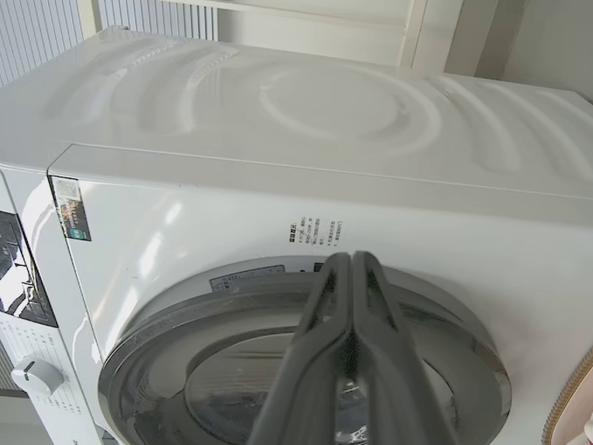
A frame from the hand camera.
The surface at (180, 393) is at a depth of 50.8 centimetres.
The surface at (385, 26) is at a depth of 116.2 centimetres.
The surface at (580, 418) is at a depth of 47.9 centimetres.
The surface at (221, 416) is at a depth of 56.7 centimetres.
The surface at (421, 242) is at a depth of 37.7 centimetres.
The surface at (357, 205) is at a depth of 36.0 centimetres.
